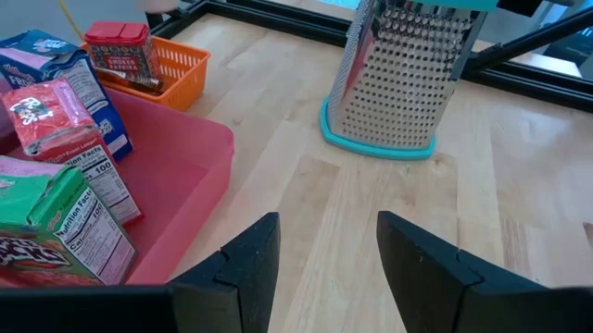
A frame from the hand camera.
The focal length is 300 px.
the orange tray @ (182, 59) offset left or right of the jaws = Left 169 mm.
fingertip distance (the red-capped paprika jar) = 360 mm.
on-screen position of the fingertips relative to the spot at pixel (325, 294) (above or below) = Above.
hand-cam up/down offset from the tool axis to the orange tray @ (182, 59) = Up 58 mm.
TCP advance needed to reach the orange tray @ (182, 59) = 331 mm.
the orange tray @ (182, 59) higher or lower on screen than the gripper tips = Higher.
